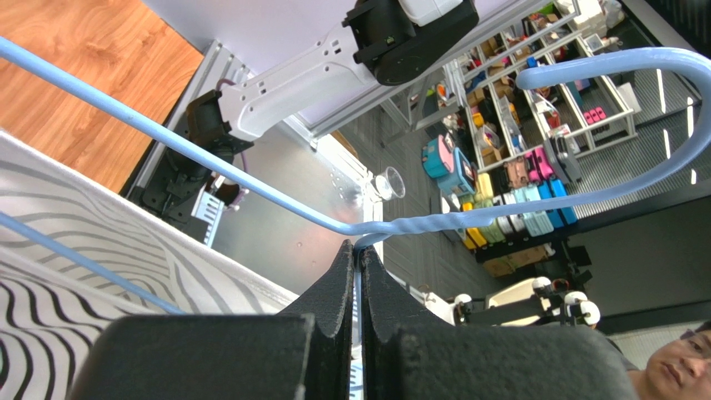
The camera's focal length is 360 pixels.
Question: Which has more distance from the camera: point 522,126 or point 57,30?
Answer: point 522,126

Question: Which has more distance from the camera: point 504,157 or point 123,25?
Answer: point 504,157

Question: Which has more distance from the camera: point 465,319 or point 327,288?
Answer: point 465,319

